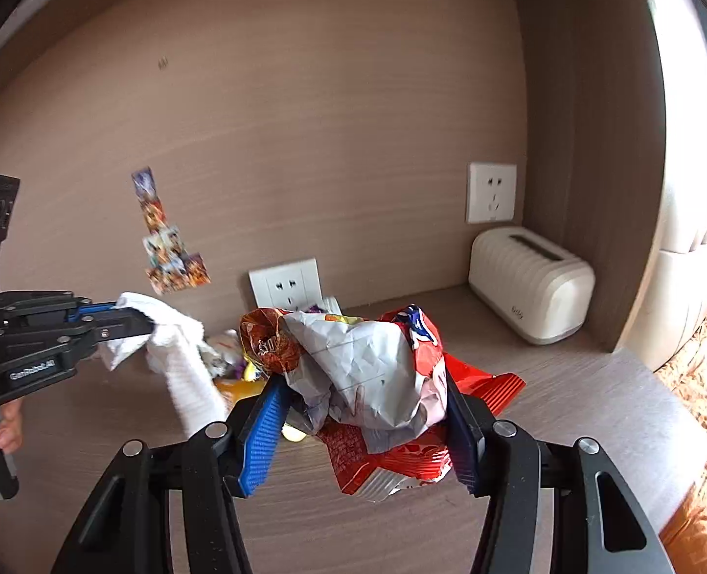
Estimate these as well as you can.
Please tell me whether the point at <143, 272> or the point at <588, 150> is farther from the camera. The point at <143, 272>.
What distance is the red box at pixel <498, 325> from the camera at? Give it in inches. The camera can't see the red box from here.
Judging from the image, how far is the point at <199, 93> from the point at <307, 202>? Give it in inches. 7.4 inches.
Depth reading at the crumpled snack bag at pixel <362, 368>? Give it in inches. 3.4 inches.
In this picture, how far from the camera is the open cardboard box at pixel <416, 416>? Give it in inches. The camera can't see the open cardboard box from here.
